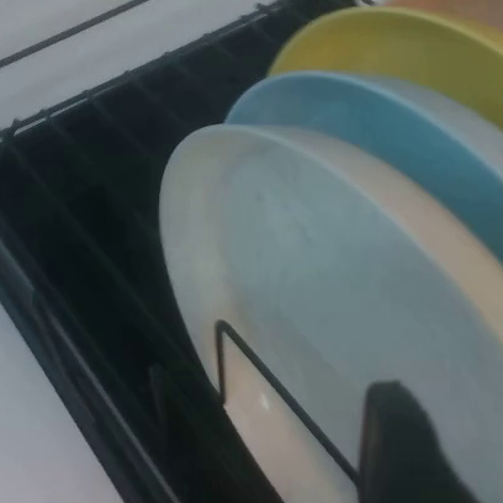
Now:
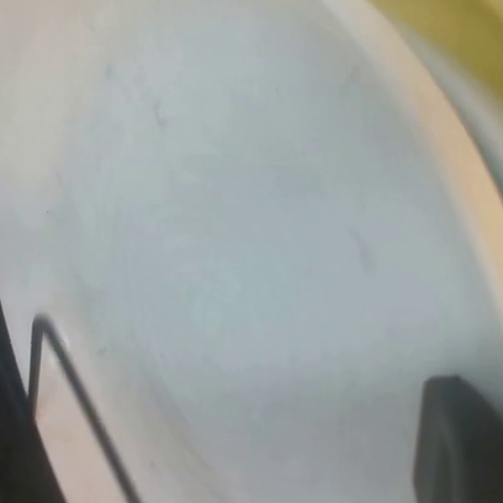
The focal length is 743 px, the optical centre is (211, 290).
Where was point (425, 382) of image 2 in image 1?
moved
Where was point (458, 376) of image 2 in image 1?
moved
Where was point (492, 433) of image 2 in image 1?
on the gripper
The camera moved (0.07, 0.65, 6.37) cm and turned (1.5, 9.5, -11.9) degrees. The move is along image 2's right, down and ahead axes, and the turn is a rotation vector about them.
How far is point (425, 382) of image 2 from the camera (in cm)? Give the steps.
In image 1: it moved, so can't triangulate
Depth ≈ 11.6 cm
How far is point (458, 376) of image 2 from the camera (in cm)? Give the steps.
In image 1: it moved, so can't triangulate
Depth ≈ 11.2 cm
